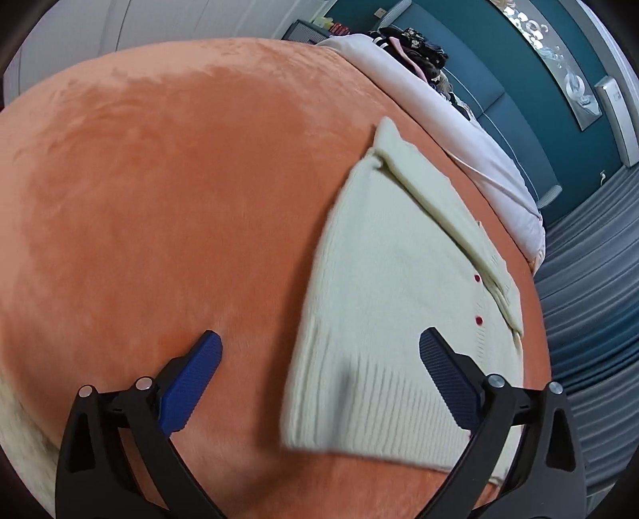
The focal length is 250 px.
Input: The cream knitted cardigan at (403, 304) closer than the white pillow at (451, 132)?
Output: Yep.
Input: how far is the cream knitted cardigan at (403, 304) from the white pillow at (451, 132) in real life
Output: About 86.8 centimeters.
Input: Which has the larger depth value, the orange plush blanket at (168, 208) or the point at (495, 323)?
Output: The point at (495, 323).
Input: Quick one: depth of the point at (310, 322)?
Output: About 13.7 centimeters.
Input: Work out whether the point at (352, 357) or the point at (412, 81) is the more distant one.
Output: The point at (412, 81).
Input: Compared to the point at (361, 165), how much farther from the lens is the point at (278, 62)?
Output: About 4.8 centimeters.
